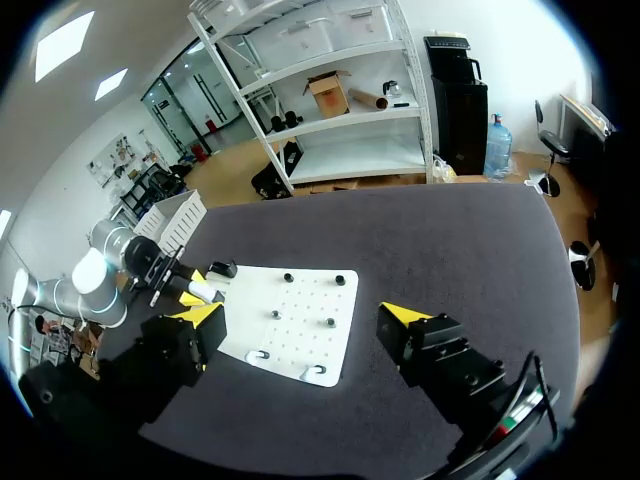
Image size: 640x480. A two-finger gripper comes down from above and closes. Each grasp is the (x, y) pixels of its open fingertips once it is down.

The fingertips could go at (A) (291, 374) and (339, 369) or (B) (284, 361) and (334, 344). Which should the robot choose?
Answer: A

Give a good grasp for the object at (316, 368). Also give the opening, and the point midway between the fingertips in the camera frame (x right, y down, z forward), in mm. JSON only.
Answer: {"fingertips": [[308, 360], [322, 383]], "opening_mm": 34, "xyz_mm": [8, 160, 207]}

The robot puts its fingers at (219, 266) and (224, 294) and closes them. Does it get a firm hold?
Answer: No

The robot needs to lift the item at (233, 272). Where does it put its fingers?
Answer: [[225, 285], [228, 260]]

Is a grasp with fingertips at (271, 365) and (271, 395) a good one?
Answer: No

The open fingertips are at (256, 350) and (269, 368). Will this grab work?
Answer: Yes

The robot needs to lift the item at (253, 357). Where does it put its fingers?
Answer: [[253, 373], [270, 343]]

